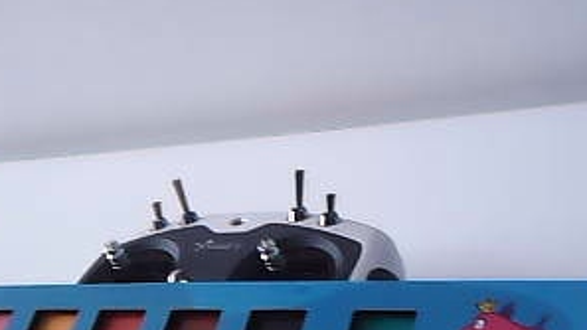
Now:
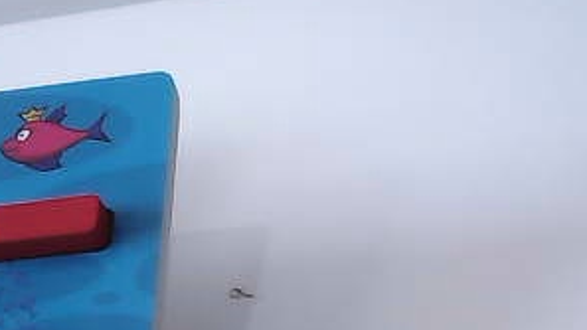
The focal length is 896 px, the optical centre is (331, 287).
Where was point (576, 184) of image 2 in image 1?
out of view
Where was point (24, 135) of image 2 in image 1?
[480, 324]
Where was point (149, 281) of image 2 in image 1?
out of view
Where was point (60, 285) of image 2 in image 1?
out of view
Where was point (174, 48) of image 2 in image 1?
[566, 169]
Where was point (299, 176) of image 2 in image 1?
out of view
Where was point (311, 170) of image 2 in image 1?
out of view
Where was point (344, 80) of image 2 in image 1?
out of view
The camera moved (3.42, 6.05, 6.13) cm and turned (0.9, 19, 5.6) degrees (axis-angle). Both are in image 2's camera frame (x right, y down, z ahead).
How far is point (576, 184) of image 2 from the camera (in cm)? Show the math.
In image 1: out of view, so can't triangulate
Estimated depth ≈ 31.1 cm
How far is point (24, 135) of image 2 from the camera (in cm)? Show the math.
In image 1: (480, 324)
Lens distortion: small
Without the rotation = (480, 324) rotated by (-0.9, -19, -5.6) degrees = (184, 338)
Disparity in y = 338 - 135 = 203 px
Pixels from centre = 338 - 287 = 51 px
Depth = (focal length · move down - pixels from centre · move ahead) / disparity = (896 · 6.05 - 51 · 6.13) / 203 = (5420.8 - 312.63) / 203 = 5108.17 / 203 = 25.2 cm
